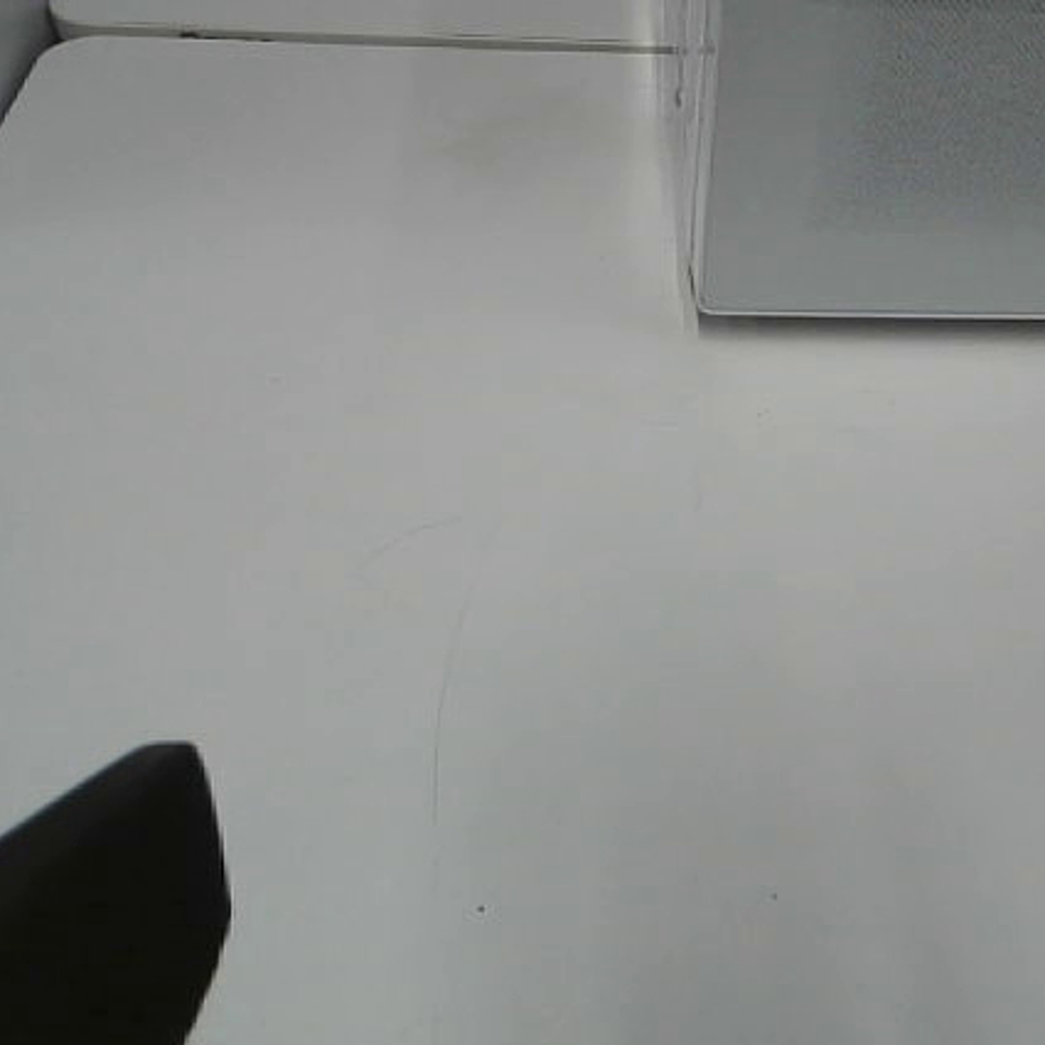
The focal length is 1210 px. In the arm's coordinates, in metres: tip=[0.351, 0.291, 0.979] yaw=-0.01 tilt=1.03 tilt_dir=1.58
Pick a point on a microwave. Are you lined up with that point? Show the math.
Microwave: pixel (891, 158)
Going straight down, the gripper lands: below the image
Error right in the image ≈ 0.077 m
Error up in the image ≈ 0.362 m
Image right, in the arm's axes = (cos(yaw), sin(yaw)) = (cos(-0.01), sin(-0.01)) = (1.000, -0.010)
Image up, in the arm's axes = (-sin(yaw), cos(yaw)) = (0.010, 1.000)
Move = error right × image right + error up × image up = 0.077 × (1.000, -0.010) + 0.362 × (0.010, 1.000) = (0.081, 0.361) m
Target = tip + move = (0.351, 0.291) + (0.081, 0.361) = (0.432, 0.652) m
Length of the move = √(0.081² + 0.361²) = 0.370 m
Lined up (within 0.02 m)? 0.370 ≥ 0.02, so no
